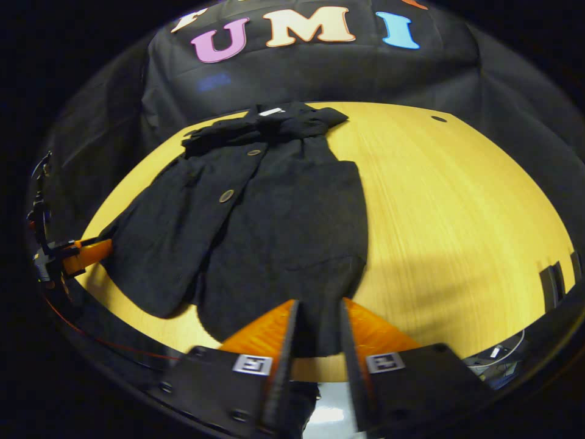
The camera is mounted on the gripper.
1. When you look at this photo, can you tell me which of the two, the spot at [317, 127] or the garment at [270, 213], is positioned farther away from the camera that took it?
The spot at [317, 127].
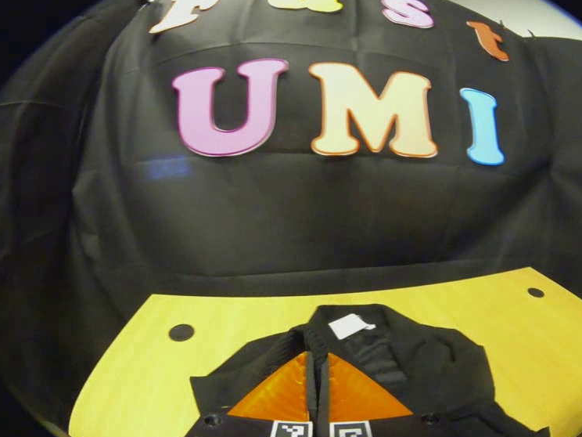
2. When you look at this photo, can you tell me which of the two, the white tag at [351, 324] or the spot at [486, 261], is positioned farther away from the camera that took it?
The spot at [486, 261].
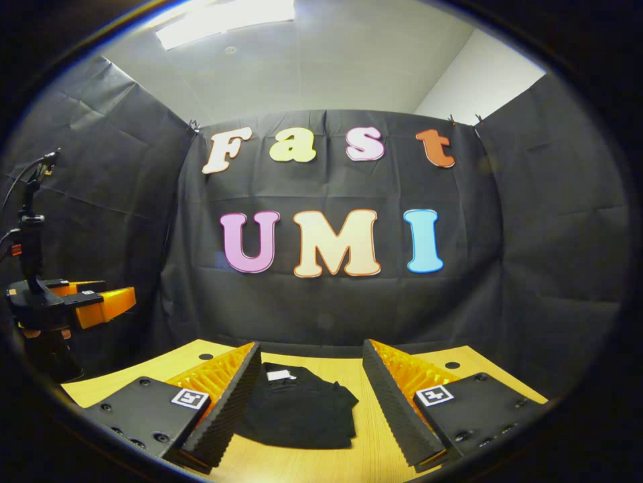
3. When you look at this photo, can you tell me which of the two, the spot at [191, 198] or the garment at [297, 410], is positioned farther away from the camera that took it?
The spot at [191, 198].
